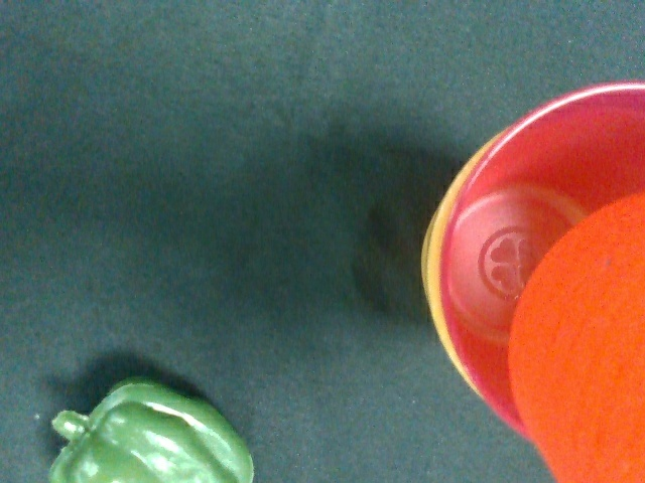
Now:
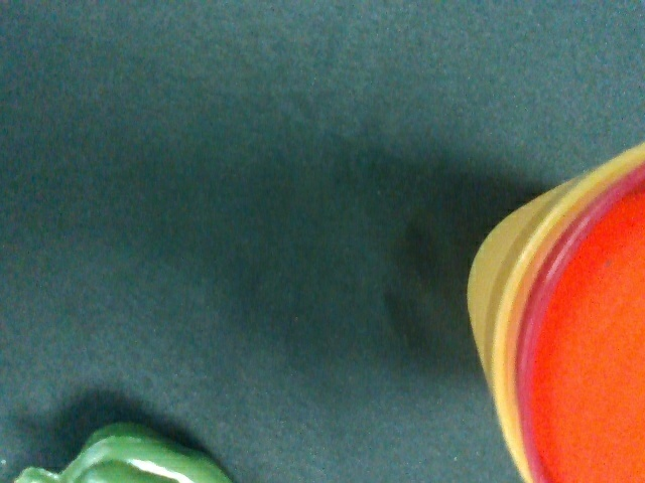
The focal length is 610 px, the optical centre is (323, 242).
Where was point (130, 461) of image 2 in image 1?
[145, 403]
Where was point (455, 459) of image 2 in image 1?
[413, 402]
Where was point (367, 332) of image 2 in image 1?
[338, 299]
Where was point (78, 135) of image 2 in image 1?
[92, 141]
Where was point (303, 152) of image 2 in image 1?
[282, 150]
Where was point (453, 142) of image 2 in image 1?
[405, 139]
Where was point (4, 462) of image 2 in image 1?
[38, 417]
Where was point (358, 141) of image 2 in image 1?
[327, 140]
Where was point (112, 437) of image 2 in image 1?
[129, 384]
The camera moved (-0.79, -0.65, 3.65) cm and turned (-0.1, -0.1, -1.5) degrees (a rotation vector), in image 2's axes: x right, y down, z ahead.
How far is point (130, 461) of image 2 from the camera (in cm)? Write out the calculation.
In image 1: (145, 403)
Lens distortion: small
With the camera's turn undone = (145, 403) rotated by (0.1, 0.1, 1.5) degrees = (142, 397)
Parallax in y = 397 - 461 = -64 px
Pixels from centre = 397 - 242 = 155 px
Depth = (focal length * move down - pixels from centre * move ahead) / parallax = (610 * (-0.65) - 155 * 3.65) / (-64) = (-396.5 - 565.75) / (-64) = -962.25 / (-64) = 15.0 cm
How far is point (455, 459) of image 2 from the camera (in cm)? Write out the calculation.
In image 1: (413, 402)
Lens distortion: small
With the camera's turn undone = (413, 402) rotated by (0.1, 0.1, 1.5) degrees = (410, 403)
Parallax in y = 403 - 459 = -56 px
Pixels from centre = 403 - 242 = 161 px
Depth = (focal length * move down - pixels from centre * move ahead) / parallax = (610 * (-0.65) - 161 * 3.65) / (-56) = (-396.5 - 587.65) / (-56) = -984.15 / (-56) = 17.6 cm
